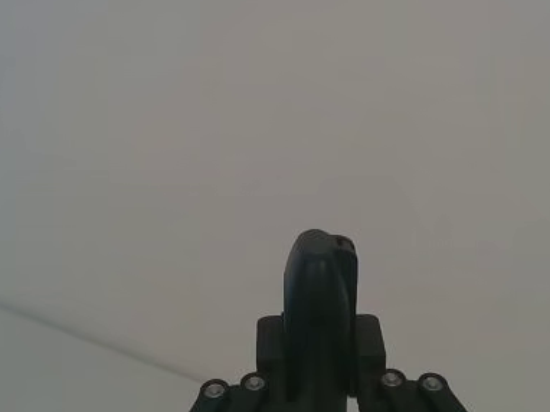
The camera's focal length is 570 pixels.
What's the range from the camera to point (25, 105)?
Around 63.7cm.
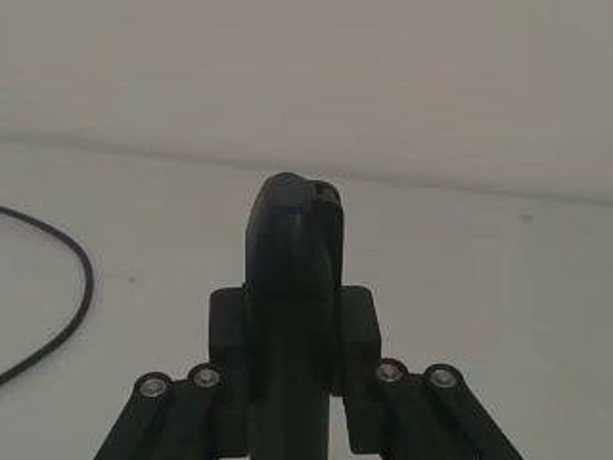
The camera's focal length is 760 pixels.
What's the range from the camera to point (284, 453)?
Around 16.2cm.
